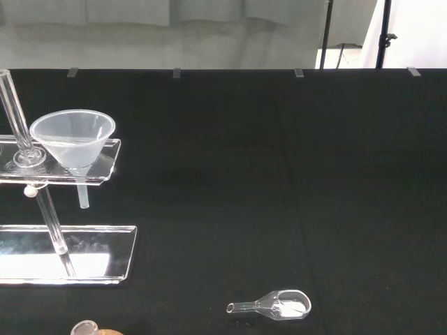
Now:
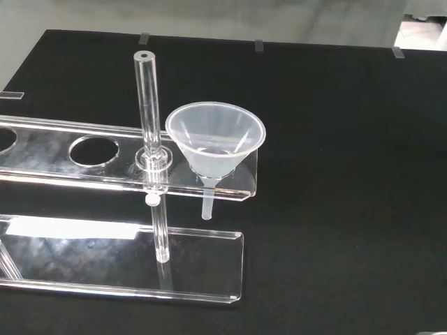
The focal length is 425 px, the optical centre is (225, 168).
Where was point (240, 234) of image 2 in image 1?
[134, 227]
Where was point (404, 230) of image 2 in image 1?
[279, 215]
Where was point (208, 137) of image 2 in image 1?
[72, 137]
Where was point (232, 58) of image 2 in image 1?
[151, 84]
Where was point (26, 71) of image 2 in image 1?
out of view
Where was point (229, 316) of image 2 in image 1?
[115, 293]
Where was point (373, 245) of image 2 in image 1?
[249, 228]
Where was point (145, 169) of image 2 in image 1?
[22, 166]
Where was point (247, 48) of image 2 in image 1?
[166, 75]
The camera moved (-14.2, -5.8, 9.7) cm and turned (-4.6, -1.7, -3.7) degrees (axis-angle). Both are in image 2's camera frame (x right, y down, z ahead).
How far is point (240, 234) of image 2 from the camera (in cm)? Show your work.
In image 1: (134, 227)
Lens distortion: small
Without the rotation = (134, 227) rotated by (4.6, 1.7, 3.7) degrees = (145, 187)
Parallax in x = 145 − 240 = -95 px
Pixels from centre = 145 − 225 = -80 px
Depth = (focal length × move right − pixels from centre × move ahead) / parallax = (425 × (-14.2) − (-80) × 9.7) / (-95) = (-6035 − (-776)) / (-95) = -5259 / (-95) = 55.4 cm
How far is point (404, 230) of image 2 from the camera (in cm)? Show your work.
In image 1: (279, 215)
Lens distortion: small
Without the rotation = (279, 215) rotated by (4.6, 1.7, 3.7) degrees = (289, 185)
Parallax in x = 289 − 404 = -115 px
Pixels from centre = 289 − 225 = 64 px
Depth = (focal length × move right − pixels from centre × move ahead) / parallax = (425 × (-14.2) − 64 × 9.7) / (-115) = (-6035 − 620.8) / (-115) = -6655.8 / (-115) = 57.9 cm
